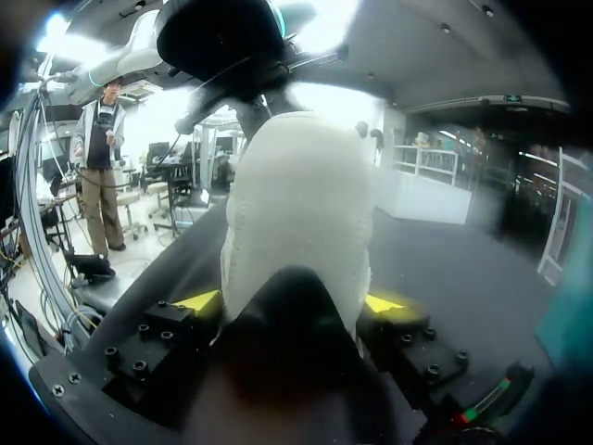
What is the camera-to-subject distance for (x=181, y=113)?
4.71 inches

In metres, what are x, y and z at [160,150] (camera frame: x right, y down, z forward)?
(-3.263, -1.866, 3.865)

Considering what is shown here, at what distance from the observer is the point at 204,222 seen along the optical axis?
282mm

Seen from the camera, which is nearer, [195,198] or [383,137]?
[195,198]

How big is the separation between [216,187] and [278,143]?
8.098 ft

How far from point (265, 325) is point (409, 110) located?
5664mm

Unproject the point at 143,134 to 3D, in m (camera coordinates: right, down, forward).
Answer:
(-3.816, -2.330, 3.585)

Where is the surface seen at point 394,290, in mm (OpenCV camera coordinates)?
(96, 61, 156)

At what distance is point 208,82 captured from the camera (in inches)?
4.18

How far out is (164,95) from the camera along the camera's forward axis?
3.239 meters

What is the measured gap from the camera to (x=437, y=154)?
108.54 inches

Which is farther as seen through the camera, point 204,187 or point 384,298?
point 204,187

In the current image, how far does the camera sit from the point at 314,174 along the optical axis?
7.4 centimetres

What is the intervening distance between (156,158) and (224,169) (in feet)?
6.256

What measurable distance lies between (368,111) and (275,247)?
5379mm

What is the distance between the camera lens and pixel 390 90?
3.837m

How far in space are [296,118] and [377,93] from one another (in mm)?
5599

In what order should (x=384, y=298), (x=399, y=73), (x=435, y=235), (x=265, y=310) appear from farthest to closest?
(x=399, y=73) > (x=435, y=235) > (x=384, y=298) > (x=265, y=310)

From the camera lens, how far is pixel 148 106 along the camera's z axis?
129.49 inches

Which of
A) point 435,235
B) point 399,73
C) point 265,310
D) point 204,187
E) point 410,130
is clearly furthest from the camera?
point 410,130

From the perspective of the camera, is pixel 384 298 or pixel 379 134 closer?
pixel 384 298

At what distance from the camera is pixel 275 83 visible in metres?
0.112

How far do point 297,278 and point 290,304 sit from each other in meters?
0.011
